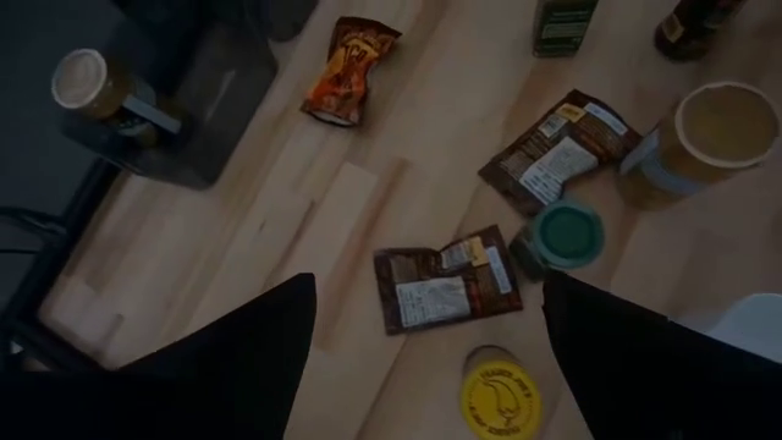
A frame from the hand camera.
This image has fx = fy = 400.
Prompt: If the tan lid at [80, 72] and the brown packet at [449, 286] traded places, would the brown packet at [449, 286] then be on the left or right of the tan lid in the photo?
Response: left

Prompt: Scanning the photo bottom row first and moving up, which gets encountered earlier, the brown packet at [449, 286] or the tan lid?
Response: the brown packet

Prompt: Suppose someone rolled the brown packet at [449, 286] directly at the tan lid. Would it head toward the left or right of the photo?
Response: left

